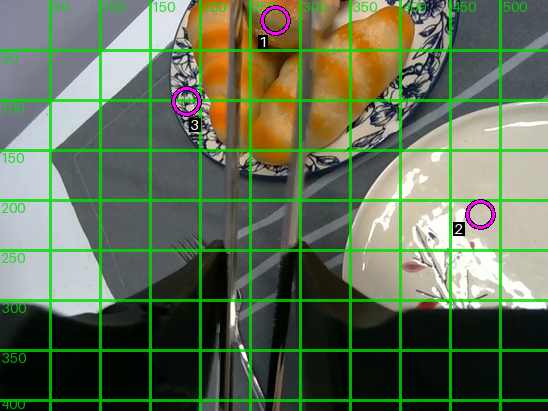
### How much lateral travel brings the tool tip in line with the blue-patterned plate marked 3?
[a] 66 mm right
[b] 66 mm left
[b]

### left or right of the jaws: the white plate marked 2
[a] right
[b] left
[a]

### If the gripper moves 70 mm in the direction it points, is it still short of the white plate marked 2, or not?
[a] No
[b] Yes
[a]

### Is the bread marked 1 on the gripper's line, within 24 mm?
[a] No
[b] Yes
[a]

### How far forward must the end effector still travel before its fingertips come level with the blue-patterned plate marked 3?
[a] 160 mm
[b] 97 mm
[a]

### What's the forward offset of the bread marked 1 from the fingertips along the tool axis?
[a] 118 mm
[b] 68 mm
[a]

